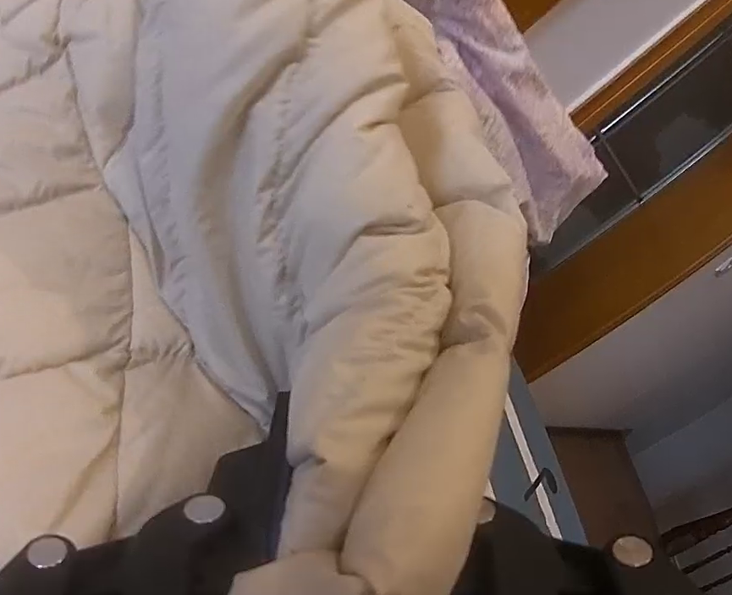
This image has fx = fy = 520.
Which of the two, point 430,417 or point 729,223, is further from the camera?
=> Point 729,223
Which is closer to the camera if you compare point 552,530 and point 625,577?
=> Point 625,577
What's the camera depth reading for point 247,539?
=> 0.074 metres
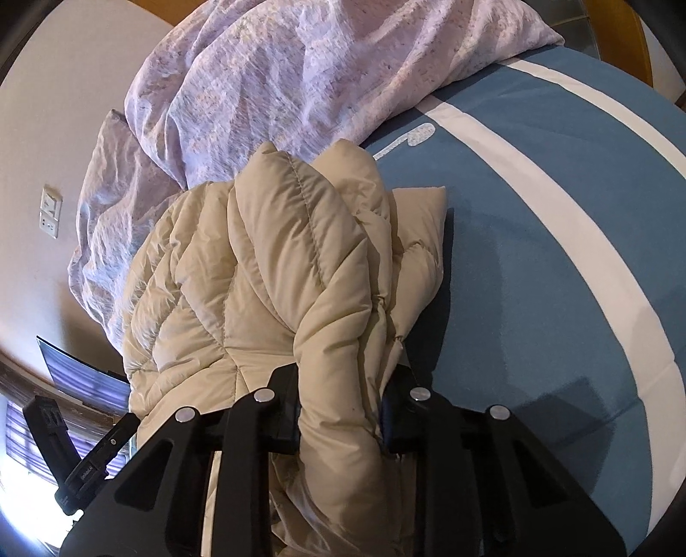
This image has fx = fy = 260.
Which of the two, point 485,252 or point 224,150, is further from the camera?
=> Point 224,150
Which is closer to the camera if you compare point 293,494 and point 428,299?
=> Point 293,494
What's the camera depth reading for point 302,347?
=> 0.086 metres
